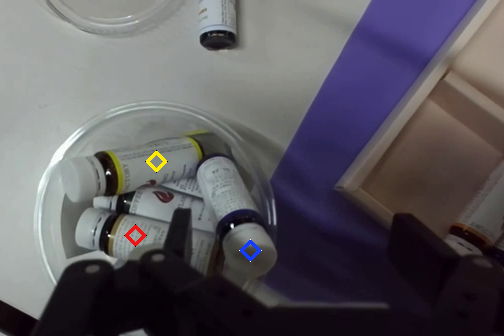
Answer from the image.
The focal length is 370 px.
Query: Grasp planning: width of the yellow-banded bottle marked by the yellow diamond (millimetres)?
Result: 22 mm.
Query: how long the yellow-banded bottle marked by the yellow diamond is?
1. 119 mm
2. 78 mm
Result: 2. 78 mm
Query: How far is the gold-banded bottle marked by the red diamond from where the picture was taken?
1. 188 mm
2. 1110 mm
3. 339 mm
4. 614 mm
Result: 1. 188 mm
